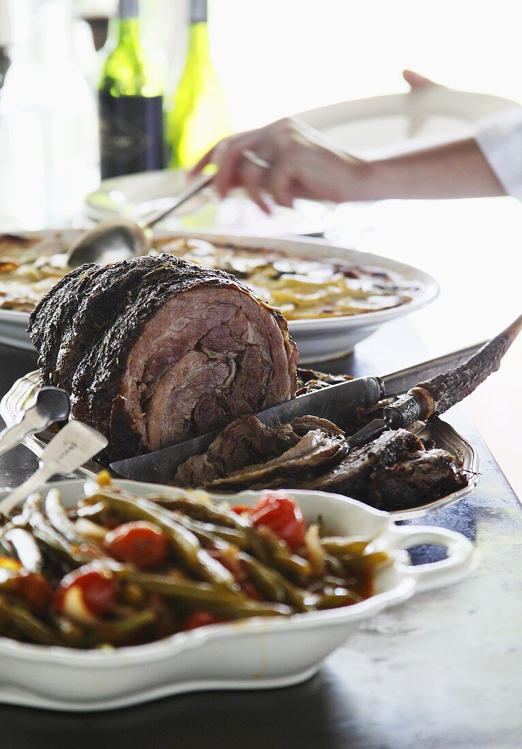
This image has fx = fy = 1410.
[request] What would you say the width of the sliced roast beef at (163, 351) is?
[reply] ~0.129m
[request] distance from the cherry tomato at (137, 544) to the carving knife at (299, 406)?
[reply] ~0.278m
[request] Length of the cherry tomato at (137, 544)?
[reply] ~0.032m
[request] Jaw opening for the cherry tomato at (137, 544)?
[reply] ~0.022m
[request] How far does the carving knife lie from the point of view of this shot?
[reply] ~0.957m
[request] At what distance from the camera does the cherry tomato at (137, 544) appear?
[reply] ~0.701m
